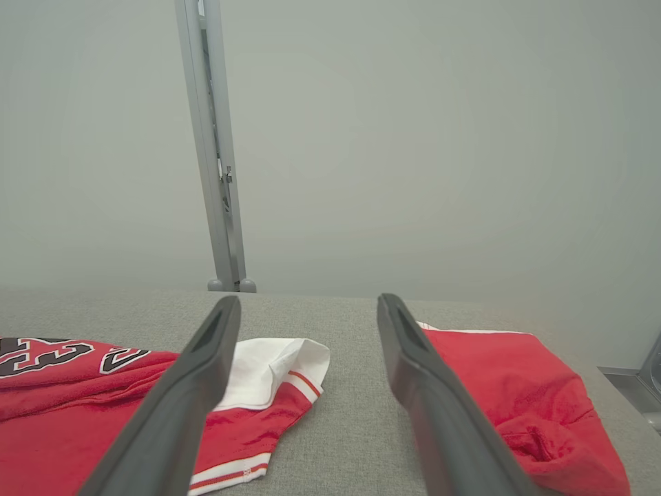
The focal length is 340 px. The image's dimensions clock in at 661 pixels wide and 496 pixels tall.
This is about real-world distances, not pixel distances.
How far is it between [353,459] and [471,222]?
572 millimetres

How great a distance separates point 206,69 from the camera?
2.092ft

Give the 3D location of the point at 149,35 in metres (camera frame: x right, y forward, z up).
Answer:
(-0.324, 0.606, 0.379)

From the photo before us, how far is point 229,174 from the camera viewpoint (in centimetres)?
70.3

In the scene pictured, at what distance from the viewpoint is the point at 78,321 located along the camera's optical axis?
39.8 centimetres

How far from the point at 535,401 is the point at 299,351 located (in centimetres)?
19.6

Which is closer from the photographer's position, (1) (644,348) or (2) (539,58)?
(2) (539,58)

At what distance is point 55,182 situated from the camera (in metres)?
0.716

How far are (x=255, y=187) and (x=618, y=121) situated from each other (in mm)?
666

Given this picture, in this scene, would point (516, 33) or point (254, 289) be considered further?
point (254, 289)

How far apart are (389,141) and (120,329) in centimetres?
54.2

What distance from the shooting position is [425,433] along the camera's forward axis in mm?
69

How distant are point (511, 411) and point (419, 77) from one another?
0.555 m

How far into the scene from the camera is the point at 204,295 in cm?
49.4

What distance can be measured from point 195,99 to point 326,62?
9.89 inches

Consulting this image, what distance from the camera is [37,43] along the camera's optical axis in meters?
0.614

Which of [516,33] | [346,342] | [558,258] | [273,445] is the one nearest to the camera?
[273,445]

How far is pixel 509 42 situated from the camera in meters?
0.596

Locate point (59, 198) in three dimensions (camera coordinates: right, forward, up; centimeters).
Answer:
(-61.3, 72.9, 11.5)

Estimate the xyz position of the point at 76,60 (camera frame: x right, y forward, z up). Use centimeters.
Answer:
(-47.9, 62.4, 35.5)

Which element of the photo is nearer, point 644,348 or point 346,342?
point 346,342

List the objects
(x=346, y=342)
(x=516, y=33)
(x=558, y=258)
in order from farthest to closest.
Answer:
(x=558, y=258) > (x=516, y=33) > (x=346, y=342)

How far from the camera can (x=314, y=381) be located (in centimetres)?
27.9
